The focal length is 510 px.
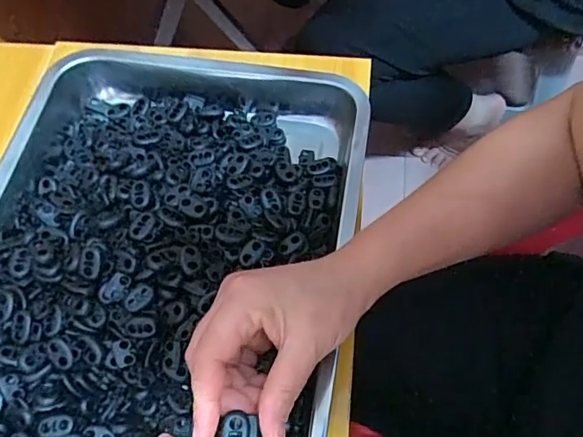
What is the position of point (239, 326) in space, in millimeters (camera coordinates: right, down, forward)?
(-25, 54, 255)

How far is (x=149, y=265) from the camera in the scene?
13.36 inches

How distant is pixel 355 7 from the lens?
84.9 centimetres

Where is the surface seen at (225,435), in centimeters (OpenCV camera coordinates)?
(-3.2, 10.6, 24.5)

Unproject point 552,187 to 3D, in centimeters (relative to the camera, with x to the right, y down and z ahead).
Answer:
(17.6, -2.1, 32.8)

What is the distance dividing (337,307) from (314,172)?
16.1cm

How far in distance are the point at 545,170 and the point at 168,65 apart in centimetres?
31.3

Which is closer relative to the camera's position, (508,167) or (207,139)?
(508,167)

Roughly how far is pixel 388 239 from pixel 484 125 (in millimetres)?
765

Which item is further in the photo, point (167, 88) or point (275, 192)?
point (167, 88)

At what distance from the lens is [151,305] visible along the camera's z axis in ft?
1.108

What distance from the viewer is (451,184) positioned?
0.335m

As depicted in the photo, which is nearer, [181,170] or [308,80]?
[181,170]

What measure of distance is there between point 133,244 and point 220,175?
0.272 ft

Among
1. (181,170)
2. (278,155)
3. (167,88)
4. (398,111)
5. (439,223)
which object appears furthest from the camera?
(398,111)

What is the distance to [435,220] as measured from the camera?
313 millimetres

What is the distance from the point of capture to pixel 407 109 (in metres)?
0.836

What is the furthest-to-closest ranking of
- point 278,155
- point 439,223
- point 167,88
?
point 167,88 > point 278,155 > point 439,223

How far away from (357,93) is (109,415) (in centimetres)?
29.8

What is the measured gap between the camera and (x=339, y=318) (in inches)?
10.89

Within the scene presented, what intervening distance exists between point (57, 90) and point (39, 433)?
0.907 feet

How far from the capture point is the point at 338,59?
0.500 meters

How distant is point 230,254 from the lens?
0.348 meters
